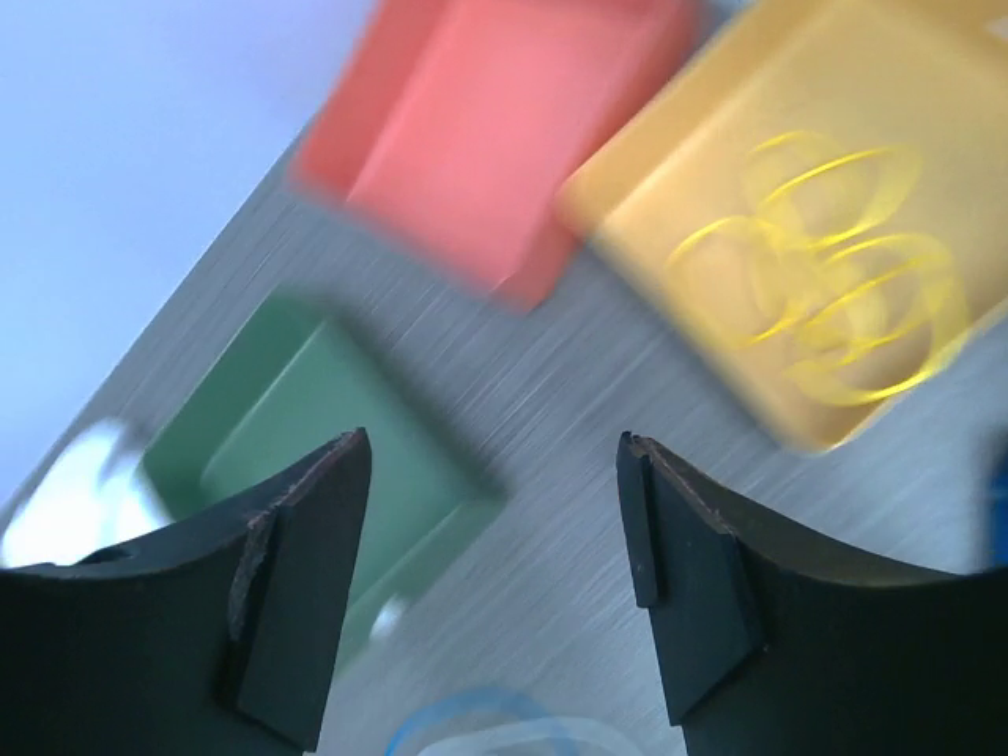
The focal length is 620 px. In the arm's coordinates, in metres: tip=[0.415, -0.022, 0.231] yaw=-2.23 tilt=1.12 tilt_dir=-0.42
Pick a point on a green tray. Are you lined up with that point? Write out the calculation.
Green tray: pixel (295, 381)
Spot straight below the gripper: (672, 476)
Error right in the picture ≈ -0.269 m
Error up in the picture ≈ 0.070 m
Picture right, in the arm's axes = (cos(yaw), sin(yaw)) = (cos(-2.23), sin(-2.23)) = (-0.612, -0.790)
Picture up, in the arm's axes = (-sin(yaw), cos(yaw)) = (0.790, -0.612)
Move = error right × picture right + error up × picture up = -0.269 × (-0.612, -0.790) + 0.070 × (0.790, -0.612) = (0.220, 0.170) m
Target = tip + move = (0.415, -0.022) + (0.220, 0.170) = (0.635, 0.148) m
Length of the move = √(0.220² + 0.170²) = 0.278 m
Lined up (within 0.02 m)? 0.278 ≥ 0.02, so no
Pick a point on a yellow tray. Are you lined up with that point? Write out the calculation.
Yellow tray: pixel (907, 74)
Spot straight below the gripper: (672, 476)
Error right in the picture ≈ 0.129 m
Error up in the picture ≈ 0.202 m
Picture right, in the arm's axes = (cos(yaw), sin(yaw)) = (cos(-2.23), sin(-2.23)) = (-0.612, -0.790)
Picture up, in the arm's axes = (-sin(yaw), cos(yaw)) = (0.790, -0.612)
Move = error right × picture right + error up × picture up = 0.129 × (-0.612, -0.790) + 0.202 × (0.790, -0.612) = (0.081, -0.226) m
Target = tip + move = (0.415, -0.022) + (0.081, -0.226) = (0.496, -0.248) m
Length of the move = √(0.081² + (-0.226)²) = 0.240 m
Lined up (within 0.02 m)? 0.240 ≥ 0.02, so no
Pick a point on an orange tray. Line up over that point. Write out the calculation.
Orange tray: pixel (466, 106)
Spot straight below the gripper: (672, 476)
Error right in the picture ≈ -0.127 m
Error up in the picture ≈ 0.253 m
Picture right, in the arm's axes = (cos(yaw), sin(yaw)) = (cos(-2.23), sin(-2.23)) = (-0.612, -0.790)
Picture up, in the arm's axes = (-sin(yaw), cos(yaw)) = (0.790, -0.612)
Move = error right × picture right + error up × picture up = -0.127 × (-0.612, -0.790) + 0.253 × (0.790, -0.612) = (0.278, -0.055) m
Target = tip + move = (0.415, -0.022) + (0.278, -0.055) = (0.693, -0.077) m
Length of the move = √(0.278² + (-0.055)²) = 0.283 m
Lined up before the move (within 0.02 m)? 0.283 ≥ 0.02, so no
